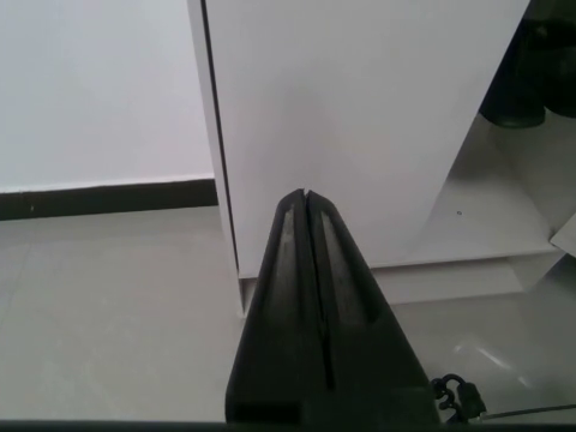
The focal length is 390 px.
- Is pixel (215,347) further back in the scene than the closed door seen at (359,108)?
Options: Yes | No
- Yes
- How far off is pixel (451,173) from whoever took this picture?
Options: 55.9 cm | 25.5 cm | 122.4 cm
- 55.9 cm
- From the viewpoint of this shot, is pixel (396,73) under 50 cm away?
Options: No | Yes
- Yes
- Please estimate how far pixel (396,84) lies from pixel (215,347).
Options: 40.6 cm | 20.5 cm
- 40.6 cm
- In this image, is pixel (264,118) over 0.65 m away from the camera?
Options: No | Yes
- No
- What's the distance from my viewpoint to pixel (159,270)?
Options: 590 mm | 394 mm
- 590 mm
